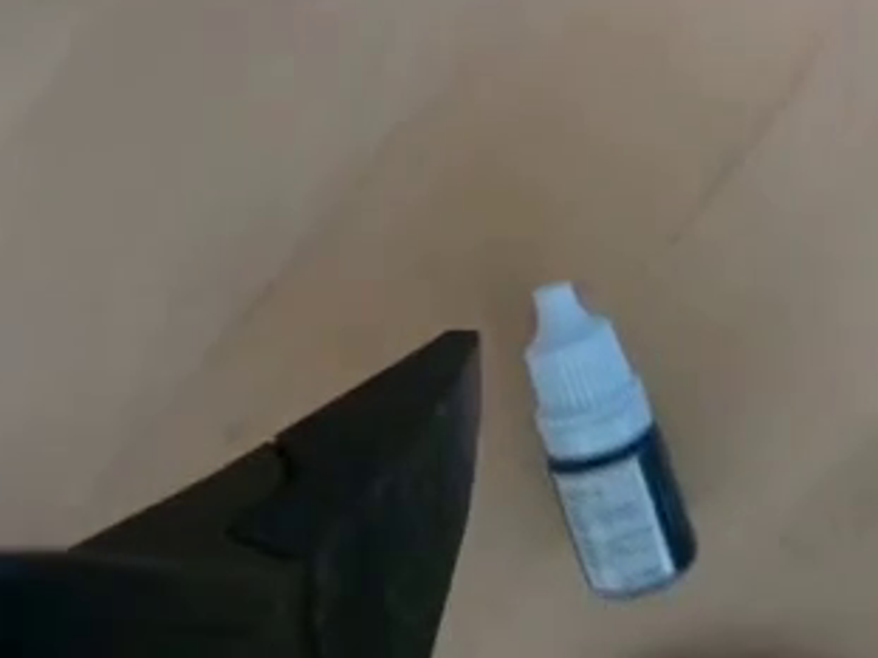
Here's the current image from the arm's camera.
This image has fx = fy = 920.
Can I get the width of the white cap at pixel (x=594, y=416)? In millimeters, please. 15 millimeters
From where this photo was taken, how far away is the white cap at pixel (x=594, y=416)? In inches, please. 5.6 inches
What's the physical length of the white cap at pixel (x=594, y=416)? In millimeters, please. 28 millimeters
